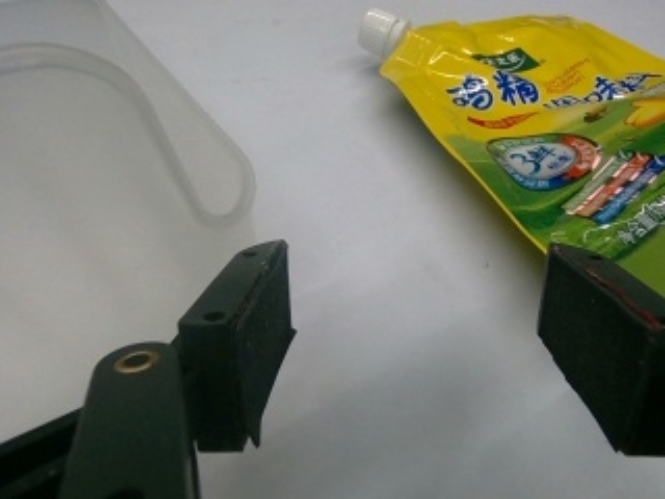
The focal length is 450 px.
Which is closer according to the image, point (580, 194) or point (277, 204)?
point (580, 194)

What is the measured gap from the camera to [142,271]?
0.517 ft

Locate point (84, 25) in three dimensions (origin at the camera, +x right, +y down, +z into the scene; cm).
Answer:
(-15.1, -13.7, 28.9)

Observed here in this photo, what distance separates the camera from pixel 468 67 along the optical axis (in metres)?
0.208

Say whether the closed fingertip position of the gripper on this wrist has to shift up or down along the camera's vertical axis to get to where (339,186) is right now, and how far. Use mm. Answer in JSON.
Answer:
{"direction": "up", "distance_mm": 32}

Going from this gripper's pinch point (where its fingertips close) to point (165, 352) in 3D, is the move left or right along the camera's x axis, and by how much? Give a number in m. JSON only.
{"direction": "left", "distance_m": 0.045}

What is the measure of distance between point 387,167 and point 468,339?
82mm

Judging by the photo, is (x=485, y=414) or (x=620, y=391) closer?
(x=620, y=391)

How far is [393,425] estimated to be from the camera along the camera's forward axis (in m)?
0.115

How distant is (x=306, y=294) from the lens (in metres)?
0.144

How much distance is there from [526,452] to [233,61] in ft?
0.760

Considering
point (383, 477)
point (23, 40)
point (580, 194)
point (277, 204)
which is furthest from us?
point (23, 40)

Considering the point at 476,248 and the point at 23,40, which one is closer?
the point at 476,248

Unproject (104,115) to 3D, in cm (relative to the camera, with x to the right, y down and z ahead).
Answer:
(-10.6, -6.3, 22.1)

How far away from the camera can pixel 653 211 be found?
118 mm

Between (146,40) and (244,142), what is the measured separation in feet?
0.415

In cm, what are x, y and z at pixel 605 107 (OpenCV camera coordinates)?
(11.1, -5.8, 17.3)

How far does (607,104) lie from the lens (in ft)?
0.573

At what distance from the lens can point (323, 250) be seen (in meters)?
0.156

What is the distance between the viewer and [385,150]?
190 mm

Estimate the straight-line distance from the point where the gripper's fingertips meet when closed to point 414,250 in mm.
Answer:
42

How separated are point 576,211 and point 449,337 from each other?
0.056m

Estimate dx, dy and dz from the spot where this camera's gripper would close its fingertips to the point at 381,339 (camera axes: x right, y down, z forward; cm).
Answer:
(-0.5, 1.9, 1.9)

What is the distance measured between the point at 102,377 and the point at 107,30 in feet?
0.940

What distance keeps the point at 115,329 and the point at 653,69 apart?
0.260 metres

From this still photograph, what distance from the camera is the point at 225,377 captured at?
0.227 ft

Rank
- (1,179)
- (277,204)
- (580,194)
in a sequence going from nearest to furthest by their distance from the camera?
(580,194)
(277,204)
(1,179)
